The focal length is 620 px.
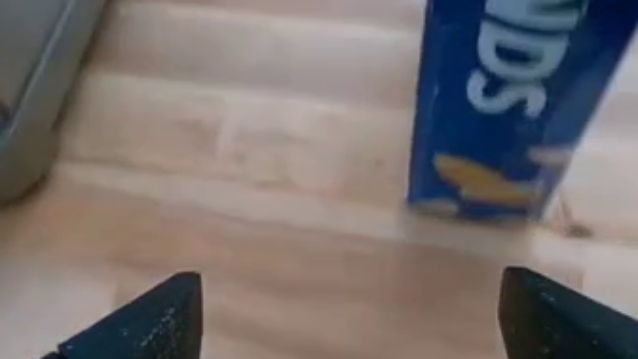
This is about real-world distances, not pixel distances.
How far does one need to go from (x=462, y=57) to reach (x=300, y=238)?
4.49 inches

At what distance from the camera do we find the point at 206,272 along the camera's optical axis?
9.21 inches

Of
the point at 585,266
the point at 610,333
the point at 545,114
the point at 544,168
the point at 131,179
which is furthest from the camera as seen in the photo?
the point at 131,179

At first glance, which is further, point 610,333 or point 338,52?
point 338,52

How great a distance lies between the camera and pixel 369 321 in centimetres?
22.2

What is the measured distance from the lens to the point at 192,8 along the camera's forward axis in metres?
0.296

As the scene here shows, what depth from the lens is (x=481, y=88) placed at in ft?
0.505

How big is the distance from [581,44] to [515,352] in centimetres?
7.2

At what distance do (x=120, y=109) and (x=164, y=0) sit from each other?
6.4 centimetres

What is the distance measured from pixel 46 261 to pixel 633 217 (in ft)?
0.746

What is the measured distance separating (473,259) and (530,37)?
0.114 m

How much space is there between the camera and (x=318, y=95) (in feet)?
0.881

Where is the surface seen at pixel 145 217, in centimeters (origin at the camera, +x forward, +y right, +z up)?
(24.6, -7.0, -1.5)

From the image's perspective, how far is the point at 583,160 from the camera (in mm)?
247

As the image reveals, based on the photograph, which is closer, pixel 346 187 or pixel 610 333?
pixel 610 333

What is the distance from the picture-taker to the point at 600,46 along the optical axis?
135 mm

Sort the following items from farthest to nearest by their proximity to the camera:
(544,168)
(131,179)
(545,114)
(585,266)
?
(131,179), (585,266), (544,168), (545,114)

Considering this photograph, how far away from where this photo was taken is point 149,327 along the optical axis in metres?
0.079

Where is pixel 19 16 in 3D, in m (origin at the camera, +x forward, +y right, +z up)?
(0.232, -0.115, 0.063)

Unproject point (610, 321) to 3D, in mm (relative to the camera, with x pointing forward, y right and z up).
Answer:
(84, 39, -19)

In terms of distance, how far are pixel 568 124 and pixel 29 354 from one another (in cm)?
19.9

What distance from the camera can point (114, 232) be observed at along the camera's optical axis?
24.3 centimetres

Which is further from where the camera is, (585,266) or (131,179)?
(131,179)
